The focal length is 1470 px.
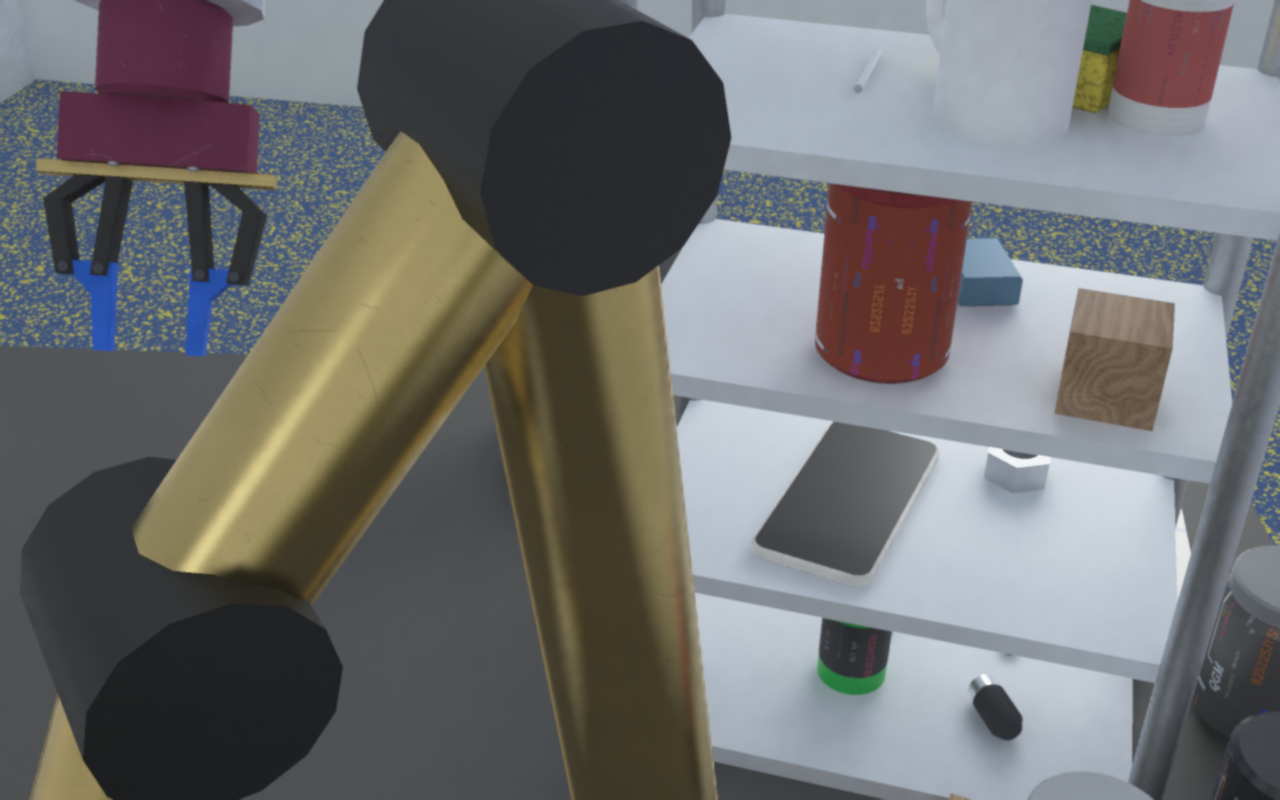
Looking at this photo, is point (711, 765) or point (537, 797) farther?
point (537, 797)

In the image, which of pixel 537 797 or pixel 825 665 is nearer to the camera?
pixel 537 797

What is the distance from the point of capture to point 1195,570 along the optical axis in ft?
2.485

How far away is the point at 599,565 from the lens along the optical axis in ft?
1.477

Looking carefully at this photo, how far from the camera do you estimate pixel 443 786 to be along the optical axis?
36.14 inches

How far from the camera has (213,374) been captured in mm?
1321

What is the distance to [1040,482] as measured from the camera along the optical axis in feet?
3.065

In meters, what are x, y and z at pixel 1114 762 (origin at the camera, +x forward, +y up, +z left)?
(0.925, -0.228, -0.298)

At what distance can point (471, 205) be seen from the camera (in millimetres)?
357

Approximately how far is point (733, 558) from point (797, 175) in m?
0.261

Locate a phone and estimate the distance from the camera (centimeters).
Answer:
(846, 503), 90.9 centimeters

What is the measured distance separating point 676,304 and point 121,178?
0.330 m

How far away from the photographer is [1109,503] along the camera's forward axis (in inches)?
36.49

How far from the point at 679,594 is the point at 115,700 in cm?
17.7

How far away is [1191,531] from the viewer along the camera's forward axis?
45.17 inches

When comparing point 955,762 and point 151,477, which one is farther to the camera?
point 955,762

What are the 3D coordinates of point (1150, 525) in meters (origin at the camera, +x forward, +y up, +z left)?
(0.908, -0.077, -0.315)

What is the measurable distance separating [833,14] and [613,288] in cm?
352.9
